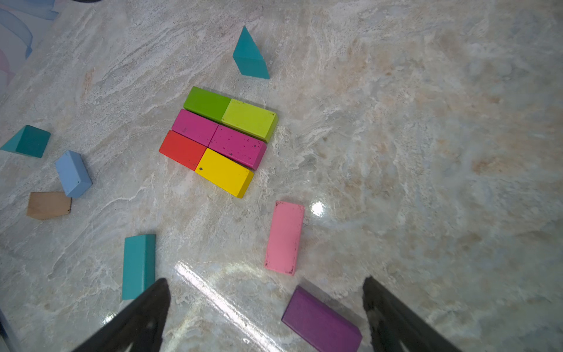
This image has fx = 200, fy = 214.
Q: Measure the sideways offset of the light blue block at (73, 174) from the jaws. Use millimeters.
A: Best guess: 268 mm left.
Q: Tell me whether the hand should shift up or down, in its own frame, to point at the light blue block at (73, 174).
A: The gripper should go down.
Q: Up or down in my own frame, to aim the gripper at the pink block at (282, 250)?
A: You'd move down.
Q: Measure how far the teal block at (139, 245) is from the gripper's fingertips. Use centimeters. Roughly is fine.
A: It measures 19 cm.
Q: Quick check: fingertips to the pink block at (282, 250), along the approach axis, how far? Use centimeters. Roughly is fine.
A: The pink block at (282, 250): 7 cm.
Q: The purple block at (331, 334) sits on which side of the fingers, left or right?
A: Right.
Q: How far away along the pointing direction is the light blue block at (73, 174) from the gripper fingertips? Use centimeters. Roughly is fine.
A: 18 cm along the approach axis.
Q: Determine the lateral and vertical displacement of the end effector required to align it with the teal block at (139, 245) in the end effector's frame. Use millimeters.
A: Go 145 mm left and 74 mm down.
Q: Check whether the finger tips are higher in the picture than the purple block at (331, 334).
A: Yes.
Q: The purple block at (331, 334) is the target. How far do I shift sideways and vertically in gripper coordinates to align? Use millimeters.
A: It's 50 mm right and 92 mm down.
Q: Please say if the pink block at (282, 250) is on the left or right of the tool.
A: Right for the pink block at (282, 250).
